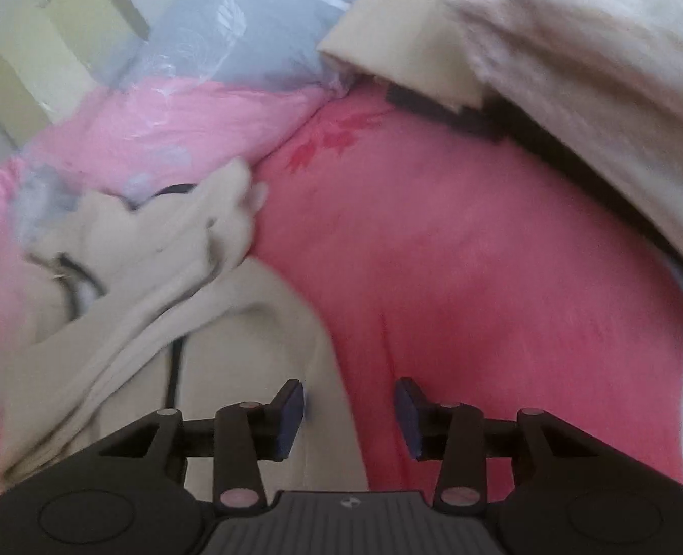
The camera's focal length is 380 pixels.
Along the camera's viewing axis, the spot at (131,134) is 39.2 centimetres out.
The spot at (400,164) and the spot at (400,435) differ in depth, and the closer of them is the spot at (400,435).
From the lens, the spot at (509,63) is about 13.3 centimetres away.
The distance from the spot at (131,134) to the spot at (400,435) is 45.0 centimetres.
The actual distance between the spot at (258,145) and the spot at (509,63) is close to 35.2 centimetres.
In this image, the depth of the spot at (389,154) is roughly 29.1 centimetres.
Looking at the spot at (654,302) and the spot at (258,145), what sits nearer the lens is the spot at (654,302).
